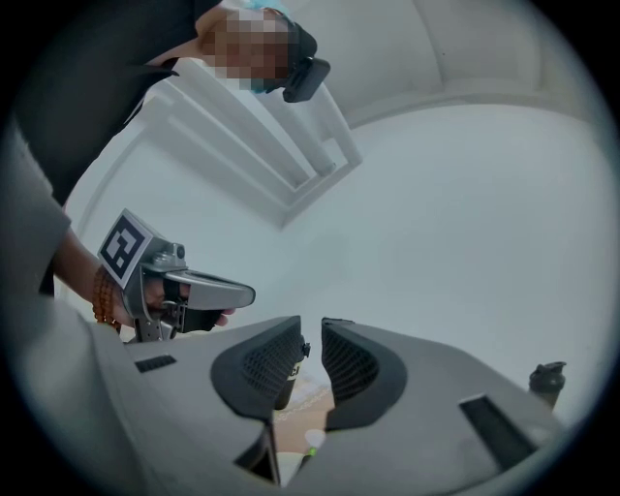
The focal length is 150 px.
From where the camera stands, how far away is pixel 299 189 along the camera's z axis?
1068 millimetres

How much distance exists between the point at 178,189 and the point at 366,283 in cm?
91.6

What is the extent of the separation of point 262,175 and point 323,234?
0.584 metres

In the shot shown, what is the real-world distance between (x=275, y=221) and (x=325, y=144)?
836 mm

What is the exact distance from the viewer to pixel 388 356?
0.172 feet

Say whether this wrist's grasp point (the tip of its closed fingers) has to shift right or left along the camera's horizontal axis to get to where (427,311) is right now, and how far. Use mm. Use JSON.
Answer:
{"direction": "right", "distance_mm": 378}

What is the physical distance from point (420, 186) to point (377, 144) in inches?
18.34

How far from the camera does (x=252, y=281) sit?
0.816 m

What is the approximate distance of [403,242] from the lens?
1.642 ft

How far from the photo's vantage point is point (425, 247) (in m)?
0.444

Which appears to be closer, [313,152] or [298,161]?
[313,152]

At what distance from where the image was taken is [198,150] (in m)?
0.567

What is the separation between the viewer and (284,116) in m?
0.623

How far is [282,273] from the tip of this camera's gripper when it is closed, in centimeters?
73.6

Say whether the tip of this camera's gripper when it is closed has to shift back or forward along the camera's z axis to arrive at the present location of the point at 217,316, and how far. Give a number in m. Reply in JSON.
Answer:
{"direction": "forward", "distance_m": 0.058}

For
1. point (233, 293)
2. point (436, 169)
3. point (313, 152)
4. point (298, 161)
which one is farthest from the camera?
point (298, 161)

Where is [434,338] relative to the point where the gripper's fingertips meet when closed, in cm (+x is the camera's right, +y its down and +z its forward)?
(38.6, 23.0, 21.6)

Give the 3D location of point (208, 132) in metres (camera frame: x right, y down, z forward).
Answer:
(-0.570, -0.638, 0.593)

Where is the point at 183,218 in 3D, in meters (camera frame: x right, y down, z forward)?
(-0.585, -0.128, 0.543)

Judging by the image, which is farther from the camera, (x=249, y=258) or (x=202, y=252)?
(x=249, y=258)

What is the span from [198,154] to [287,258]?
2.480 feet

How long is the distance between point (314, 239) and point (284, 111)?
70.9cm

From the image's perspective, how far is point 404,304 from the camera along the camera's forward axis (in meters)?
0.420

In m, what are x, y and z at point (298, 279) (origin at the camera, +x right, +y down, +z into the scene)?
(-0.060, 0.170, 0.731)

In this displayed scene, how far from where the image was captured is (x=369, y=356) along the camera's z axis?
0.057 m

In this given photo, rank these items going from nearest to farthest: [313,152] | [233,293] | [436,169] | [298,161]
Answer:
[233,293]
[436,169]
[313,152]
[298,161]

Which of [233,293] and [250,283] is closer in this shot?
[233,293]
